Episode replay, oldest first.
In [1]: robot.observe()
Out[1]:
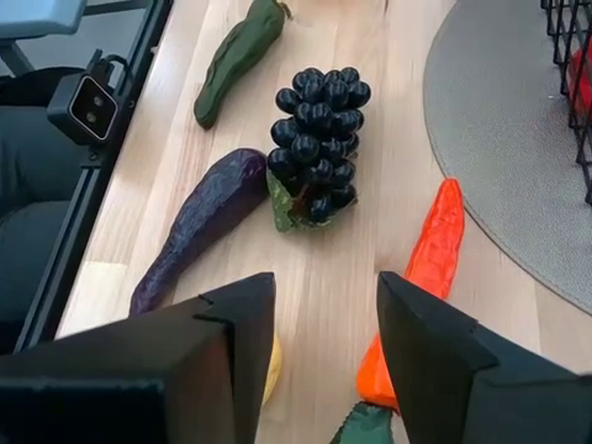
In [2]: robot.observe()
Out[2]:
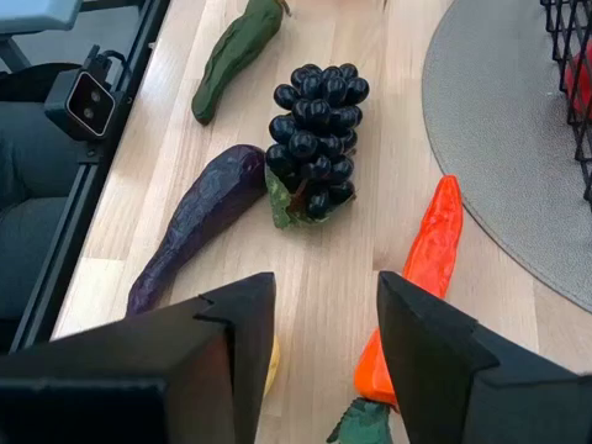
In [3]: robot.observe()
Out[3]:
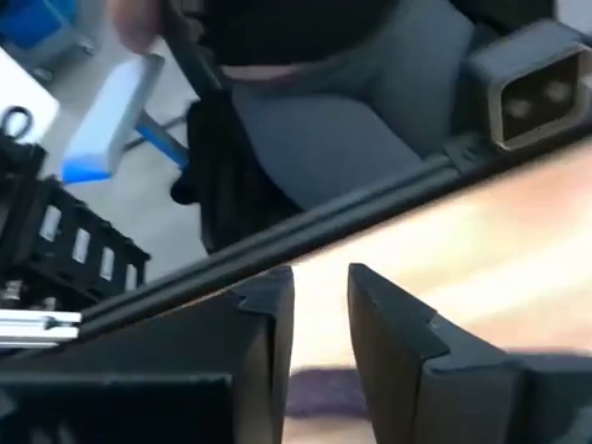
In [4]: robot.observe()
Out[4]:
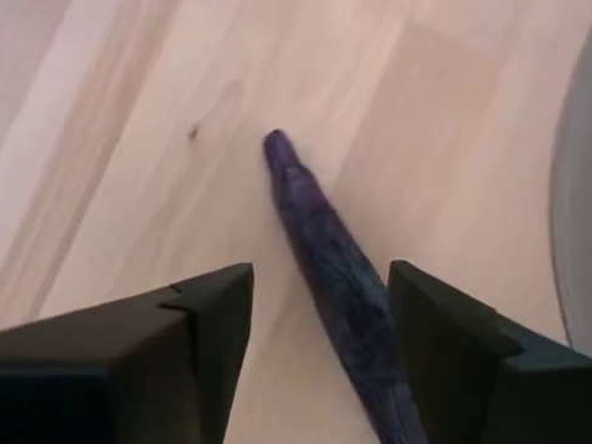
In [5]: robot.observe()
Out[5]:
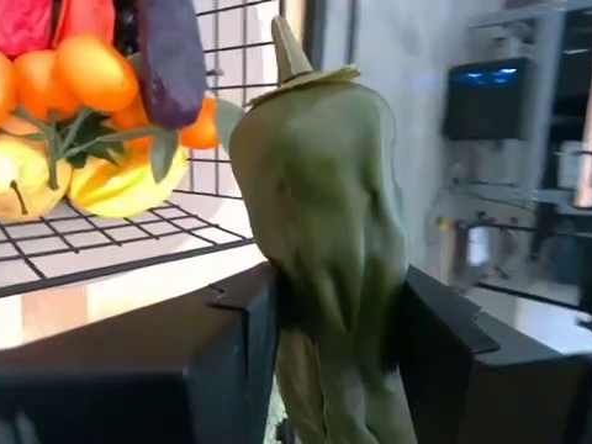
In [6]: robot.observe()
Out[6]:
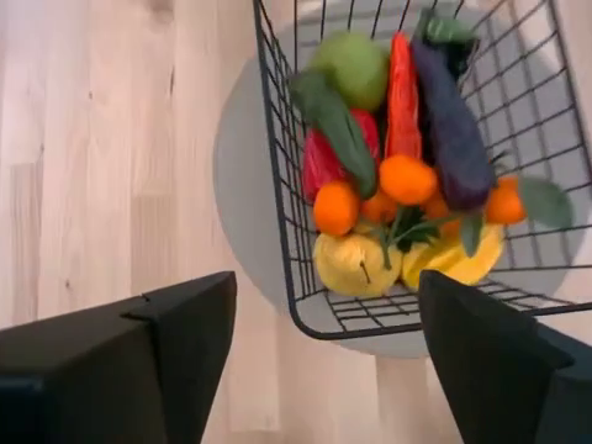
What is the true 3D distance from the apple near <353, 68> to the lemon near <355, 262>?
Approx. 16.7cm.

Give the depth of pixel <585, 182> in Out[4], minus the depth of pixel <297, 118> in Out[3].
-36.1cm.

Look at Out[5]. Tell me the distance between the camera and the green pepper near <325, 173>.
Approx. 8.3cm.

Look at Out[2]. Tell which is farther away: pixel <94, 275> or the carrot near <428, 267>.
Pixel <94, 275>.

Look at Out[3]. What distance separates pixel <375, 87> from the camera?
Approx. 49.6cm.

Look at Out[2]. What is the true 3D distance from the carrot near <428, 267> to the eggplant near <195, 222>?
Approx. 15.3cm.

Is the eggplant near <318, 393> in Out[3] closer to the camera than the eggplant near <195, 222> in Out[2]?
Yes.

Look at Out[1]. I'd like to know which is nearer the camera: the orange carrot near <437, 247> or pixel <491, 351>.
Pixel <491, 351>.

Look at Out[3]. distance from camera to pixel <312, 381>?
Approx. 19.0cm.

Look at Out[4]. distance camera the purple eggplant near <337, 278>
Approx. 15.1cm.

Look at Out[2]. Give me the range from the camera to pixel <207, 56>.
Approx. 37.9cm.

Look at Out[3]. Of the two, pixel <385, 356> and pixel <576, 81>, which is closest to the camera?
Pixel <385, 356>.

